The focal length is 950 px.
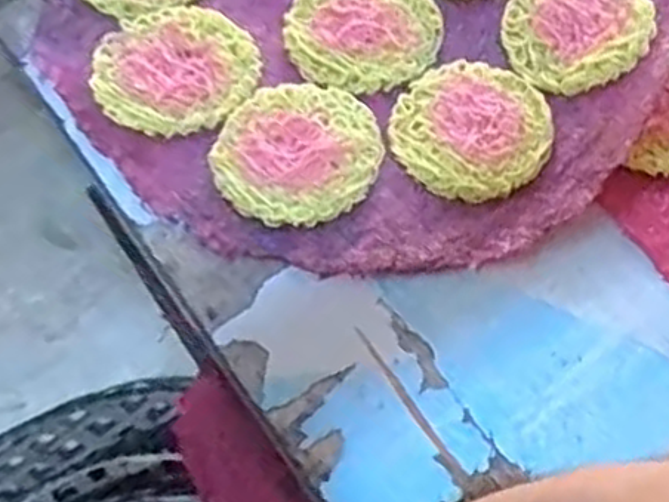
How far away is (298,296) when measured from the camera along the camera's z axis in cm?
45.0

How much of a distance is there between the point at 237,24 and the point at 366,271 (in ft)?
0.546

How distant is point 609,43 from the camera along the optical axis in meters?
0.465

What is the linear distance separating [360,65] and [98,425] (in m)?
0.800

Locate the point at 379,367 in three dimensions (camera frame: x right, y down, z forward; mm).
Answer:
(22, 51, 422)

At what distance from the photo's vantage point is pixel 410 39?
0.504 meters

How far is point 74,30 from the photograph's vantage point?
1.784 ft

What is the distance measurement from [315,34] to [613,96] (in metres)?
0.157

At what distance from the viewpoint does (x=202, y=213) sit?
47.7cm

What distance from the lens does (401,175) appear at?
1.535 feet

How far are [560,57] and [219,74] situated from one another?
173mm

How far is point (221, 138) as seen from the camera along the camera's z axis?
0.485m

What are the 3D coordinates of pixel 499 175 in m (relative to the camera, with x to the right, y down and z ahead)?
(0.081, -0.037, 0.456)

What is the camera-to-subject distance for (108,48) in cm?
52.9

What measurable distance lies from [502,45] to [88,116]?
8.32 inches

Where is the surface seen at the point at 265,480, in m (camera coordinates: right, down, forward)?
(-0.041, 0.155, 0.667)

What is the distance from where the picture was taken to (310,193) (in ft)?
1.523
